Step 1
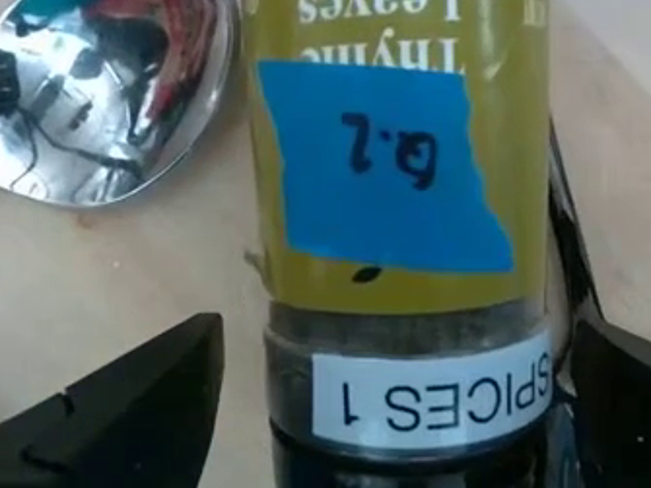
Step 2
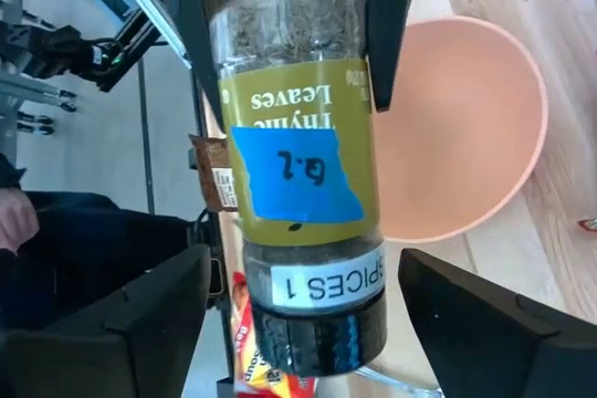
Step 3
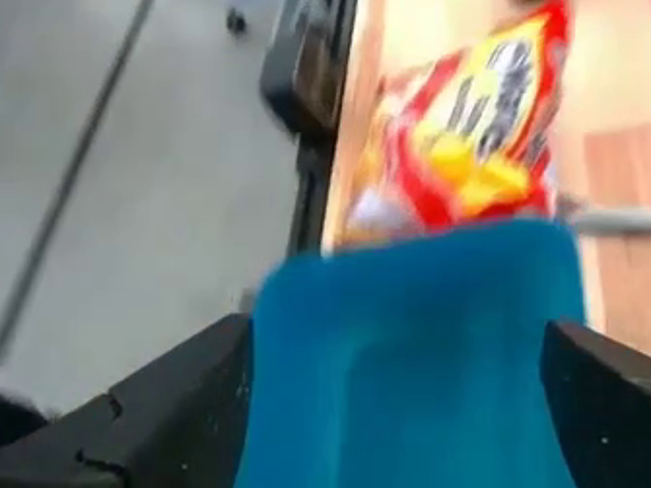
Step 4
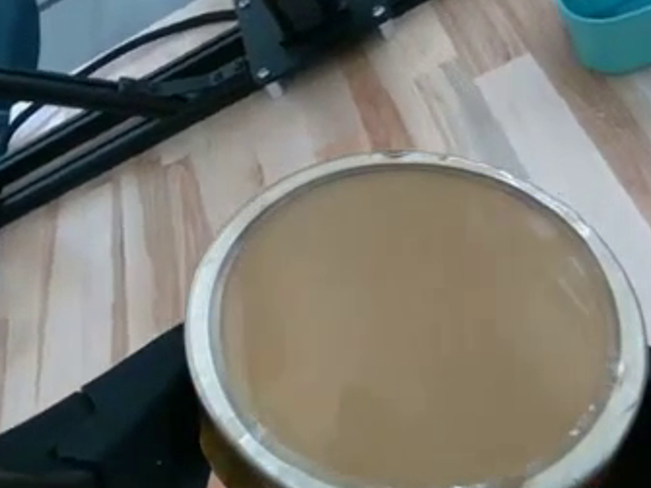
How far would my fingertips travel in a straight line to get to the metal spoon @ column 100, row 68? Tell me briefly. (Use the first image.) It measures 6.7 centimetres.
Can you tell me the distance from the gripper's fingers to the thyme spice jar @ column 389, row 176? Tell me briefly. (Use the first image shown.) Around 4.4 centimetres to the thyme spice jar @ column 389, row 176.
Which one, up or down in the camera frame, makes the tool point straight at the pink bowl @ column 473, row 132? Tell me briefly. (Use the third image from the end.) Should be up.
